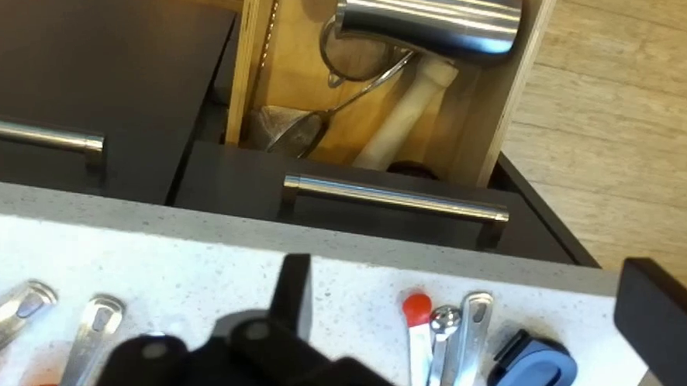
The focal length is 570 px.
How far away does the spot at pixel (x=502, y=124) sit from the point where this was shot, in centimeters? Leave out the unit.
55.1

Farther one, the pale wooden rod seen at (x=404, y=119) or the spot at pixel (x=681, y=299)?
pale wooden rod seen at (x=404, y=119)

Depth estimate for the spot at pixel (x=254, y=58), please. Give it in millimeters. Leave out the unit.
543

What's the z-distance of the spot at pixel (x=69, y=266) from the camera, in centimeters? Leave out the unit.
32.3

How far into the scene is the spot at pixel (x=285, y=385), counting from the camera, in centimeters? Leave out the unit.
9.4

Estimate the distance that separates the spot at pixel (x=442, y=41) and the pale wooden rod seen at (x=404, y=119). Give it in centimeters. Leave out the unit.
10.0

